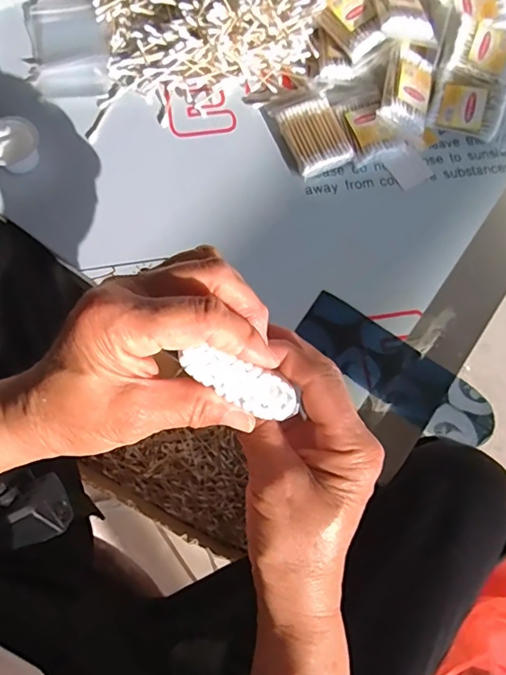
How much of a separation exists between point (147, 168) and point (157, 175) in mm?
13

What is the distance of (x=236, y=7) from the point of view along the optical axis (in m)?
0.501

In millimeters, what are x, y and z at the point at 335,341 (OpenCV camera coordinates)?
(77, 3, 461)

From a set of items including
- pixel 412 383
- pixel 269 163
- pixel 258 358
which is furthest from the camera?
pixel 269 163

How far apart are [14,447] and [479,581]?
0.349 meters

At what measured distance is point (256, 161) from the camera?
507 millimetres

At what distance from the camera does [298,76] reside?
1.749ft

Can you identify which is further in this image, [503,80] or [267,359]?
[503,80]

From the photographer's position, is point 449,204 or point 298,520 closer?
point 298,520

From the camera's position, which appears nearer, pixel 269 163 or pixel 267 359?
pixel 267 359

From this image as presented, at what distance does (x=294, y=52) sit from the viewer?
1.739 feet

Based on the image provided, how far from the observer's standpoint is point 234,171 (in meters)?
0.507

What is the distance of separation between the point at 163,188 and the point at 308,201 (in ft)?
0.490

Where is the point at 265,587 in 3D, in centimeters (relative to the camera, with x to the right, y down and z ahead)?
(0.6, 11.4, 22.6)

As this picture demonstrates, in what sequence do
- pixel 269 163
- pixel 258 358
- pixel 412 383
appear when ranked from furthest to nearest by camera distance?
1. pixel 269 163
2. pixel 412 383
3. pixel 258 358

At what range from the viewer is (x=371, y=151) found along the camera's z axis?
19.75 inches

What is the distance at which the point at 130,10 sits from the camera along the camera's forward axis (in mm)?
547

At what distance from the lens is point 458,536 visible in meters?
0.371

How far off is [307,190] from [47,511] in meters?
0.380

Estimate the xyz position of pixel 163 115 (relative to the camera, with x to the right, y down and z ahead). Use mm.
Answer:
(-95, -234, 521)

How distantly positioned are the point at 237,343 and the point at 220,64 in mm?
424

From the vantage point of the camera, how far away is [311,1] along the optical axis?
1.682ft

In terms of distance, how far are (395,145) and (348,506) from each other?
0.404m
